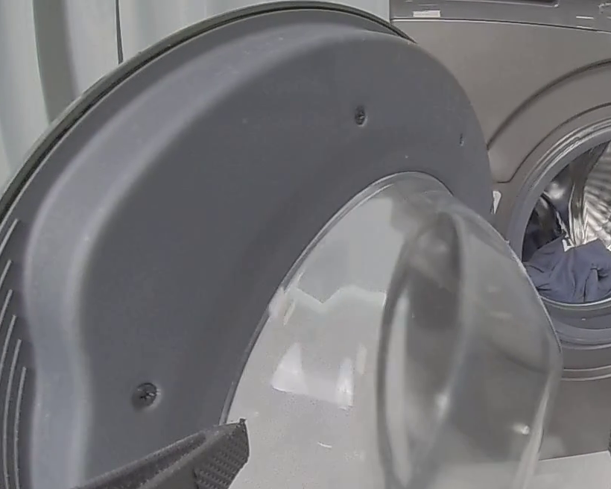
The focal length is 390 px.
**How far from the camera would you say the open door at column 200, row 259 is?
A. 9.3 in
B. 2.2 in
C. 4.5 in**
C.

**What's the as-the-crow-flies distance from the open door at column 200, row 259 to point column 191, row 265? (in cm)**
0.3 cm

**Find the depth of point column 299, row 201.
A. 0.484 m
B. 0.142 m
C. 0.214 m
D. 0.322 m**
B.

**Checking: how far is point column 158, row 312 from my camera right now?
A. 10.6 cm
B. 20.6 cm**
A.

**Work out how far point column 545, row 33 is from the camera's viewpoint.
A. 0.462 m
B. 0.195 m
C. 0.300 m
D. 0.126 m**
C.

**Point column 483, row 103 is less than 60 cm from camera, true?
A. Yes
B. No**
A.

